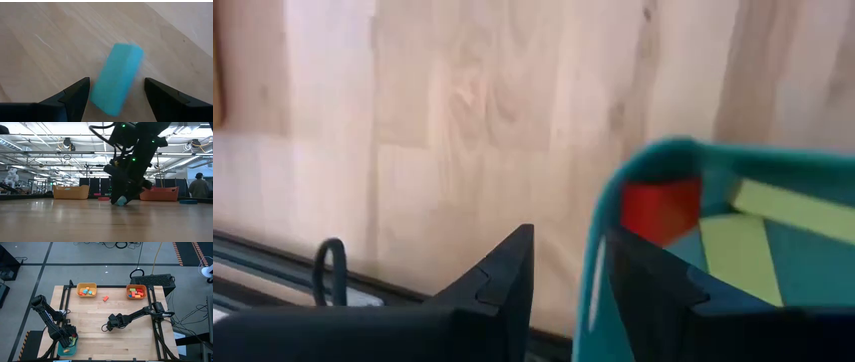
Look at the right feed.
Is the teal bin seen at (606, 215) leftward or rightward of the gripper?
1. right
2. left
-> 1. right
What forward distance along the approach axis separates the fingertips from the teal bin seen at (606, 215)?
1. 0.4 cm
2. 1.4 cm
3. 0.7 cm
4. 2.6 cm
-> 4. 2.6 cm
